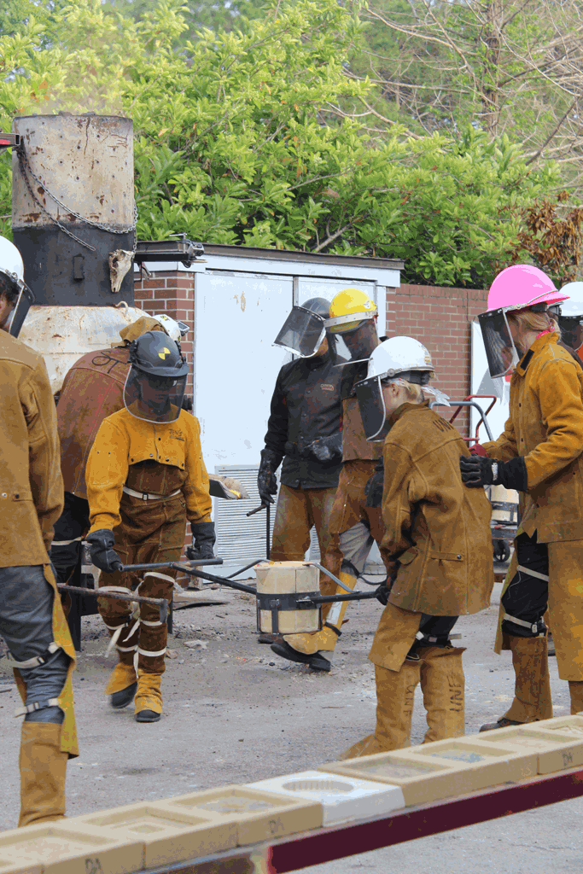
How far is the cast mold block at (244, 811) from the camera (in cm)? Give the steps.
Edges: (167, 802), (320, 803)
Actual size: about 31.5 cm
Apparent size = sqrt((320 - 167)^2 + (803 - 802)^2) = 153 px
Focal length: about 2340 px
Depth = focal length * actual size / apparent size = 2340 * 31.5 / 153 = 481.8 cm
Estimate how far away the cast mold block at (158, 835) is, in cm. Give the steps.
Edges: (72, 820), (236, 845)
Actual size: about 32.9 cm
Apparent size = sqrt((236 - 72)^2 + (845 - 820)^2) = 166 px
Depth = focal length * actual size / apparent size = 2340 * 32.9 / 166 = 463.8 cm
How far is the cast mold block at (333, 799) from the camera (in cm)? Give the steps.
Edges: (249, 784), (392, 810)
Actual size: about 31.4 cm
Apparent size = sqrt((392 - 249)^2 + (810 - 784)^2) = 145 px
Depth = focal length * actual size / apparent size = 2340 * 31.4 / 145 = 506.7 cm
